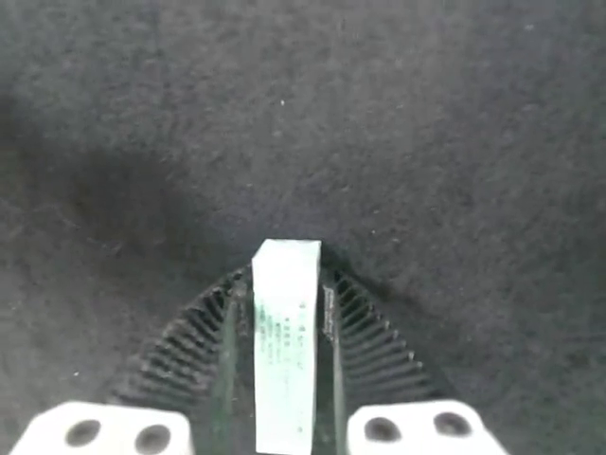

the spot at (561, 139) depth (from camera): 4 inches
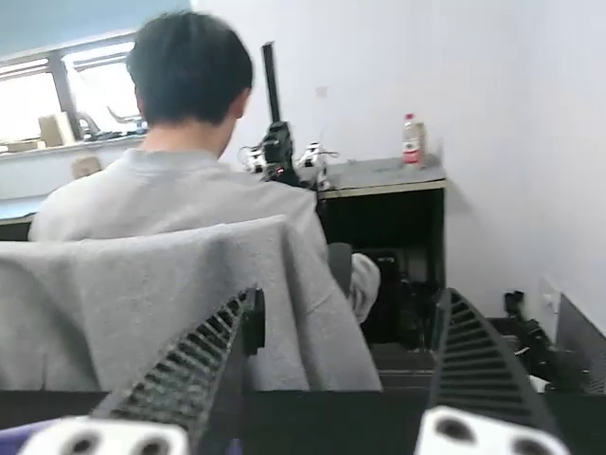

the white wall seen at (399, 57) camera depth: 67 inches
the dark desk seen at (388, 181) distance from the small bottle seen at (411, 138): 11 inches
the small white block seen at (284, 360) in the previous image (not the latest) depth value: 5 inches
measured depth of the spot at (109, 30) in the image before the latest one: 4 inches
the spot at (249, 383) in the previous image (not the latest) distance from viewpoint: 5 inches
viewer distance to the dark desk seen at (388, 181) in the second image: 59 inches
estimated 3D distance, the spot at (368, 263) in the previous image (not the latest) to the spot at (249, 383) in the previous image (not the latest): 2 inches
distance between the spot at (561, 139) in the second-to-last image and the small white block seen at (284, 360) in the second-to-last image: 4 inches
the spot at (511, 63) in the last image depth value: 58 inches
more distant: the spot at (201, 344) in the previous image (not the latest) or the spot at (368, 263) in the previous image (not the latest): the spot at (368, 263) in the previous image (not the latest)
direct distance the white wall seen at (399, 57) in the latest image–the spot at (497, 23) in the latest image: 15 inches
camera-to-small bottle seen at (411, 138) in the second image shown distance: 65 inches
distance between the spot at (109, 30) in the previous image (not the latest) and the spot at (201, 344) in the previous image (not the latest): 3 inches
